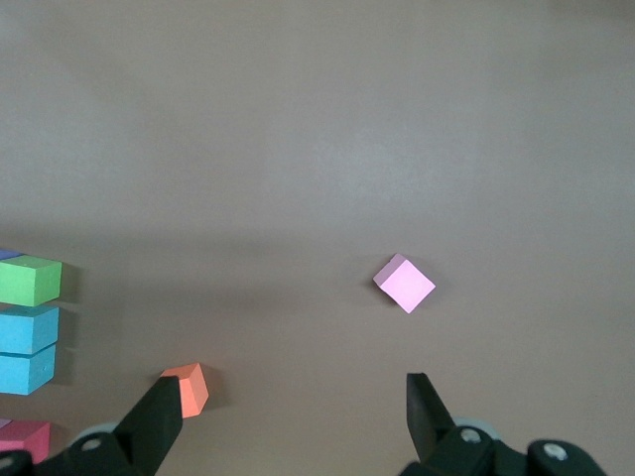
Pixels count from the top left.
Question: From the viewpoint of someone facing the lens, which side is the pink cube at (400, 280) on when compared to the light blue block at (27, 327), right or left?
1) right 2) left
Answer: 2

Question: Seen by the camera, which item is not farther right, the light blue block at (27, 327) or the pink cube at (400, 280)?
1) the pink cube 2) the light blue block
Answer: 2

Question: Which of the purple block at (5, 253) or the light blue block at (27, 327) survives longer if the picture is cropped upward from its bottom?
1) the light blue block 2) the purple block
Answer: 2

